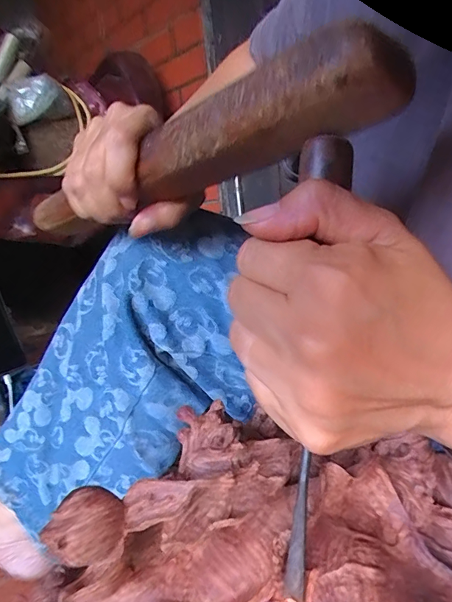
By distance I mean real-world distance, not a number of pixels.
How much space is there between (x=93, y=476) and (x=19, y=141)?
663 millimetres

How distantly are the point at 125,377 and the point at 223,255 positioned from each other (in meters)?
0.13

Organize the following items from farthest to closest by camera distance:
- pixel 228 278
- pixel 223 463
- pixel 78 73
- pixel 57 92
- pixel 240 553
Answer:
1. pixel 78 73
2. pixel 57 92
3. pixel 228 278
4. pixel 223 463
5. pixel 240 553

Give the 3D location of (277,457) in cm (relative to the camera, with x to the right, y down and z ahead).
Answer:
(2.6, 7.9, 21.4)

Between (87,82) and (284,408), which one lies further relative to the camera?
(87,82)

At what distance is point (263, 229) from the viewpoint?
14.9 centimetres

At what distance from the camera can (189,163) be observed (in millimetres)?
209

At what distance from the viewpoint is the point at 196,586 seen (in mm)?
176

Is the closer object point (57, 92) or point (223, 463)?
point (223, 463)

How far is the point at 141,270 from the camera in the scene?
0.33 metres

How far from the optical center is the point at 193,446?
9.74 inches

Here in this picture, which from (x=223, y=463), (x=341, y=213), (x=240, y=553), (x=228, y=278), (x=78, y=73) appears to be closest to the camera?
(x=341, y=213)

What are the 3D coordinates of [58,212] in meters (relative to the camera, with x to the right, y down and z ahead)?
(-0.126, -0.067, 0.318)

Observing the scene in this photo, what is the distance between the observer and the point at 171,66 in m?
0.95

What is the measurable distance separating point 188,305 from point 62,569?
0.19 metres

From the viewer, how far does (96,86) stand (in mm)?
889

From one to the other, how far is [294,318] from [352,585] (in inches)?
4.62

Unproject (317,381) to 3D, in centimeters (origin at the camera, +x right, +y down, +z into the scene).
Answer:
(2.9, 2.5, 13.2)

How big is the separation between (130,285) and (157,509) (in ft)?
0.61

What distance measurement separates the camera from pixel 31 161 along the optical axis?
2.672 ft

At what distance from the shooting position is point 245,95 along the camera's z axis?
174 millimetres

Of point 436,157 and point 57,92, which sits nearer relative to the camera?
point 436,157

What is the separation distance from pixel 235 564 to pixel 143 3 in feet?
3.61
